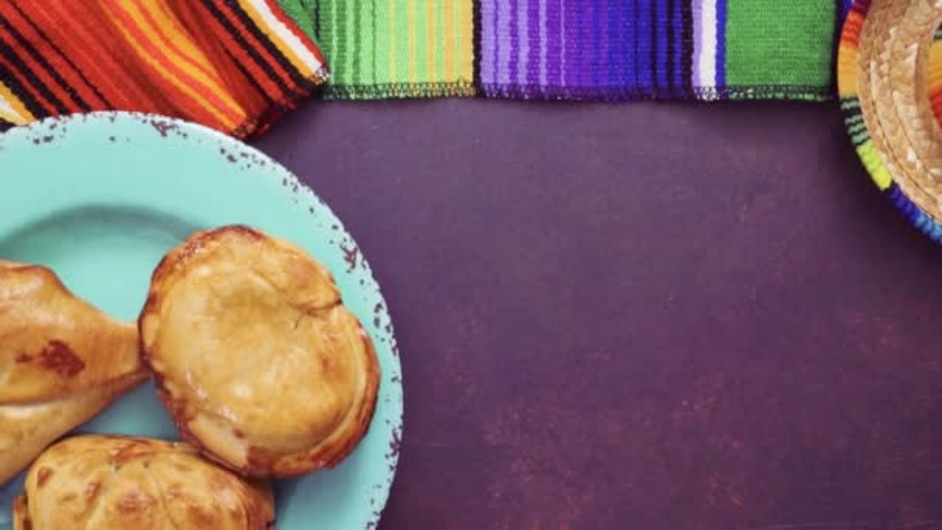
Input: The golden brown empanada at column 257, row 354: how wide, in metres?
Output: 0.092 m.
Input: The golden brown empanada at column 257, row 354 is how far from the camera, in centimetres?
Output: 68.8 cm.
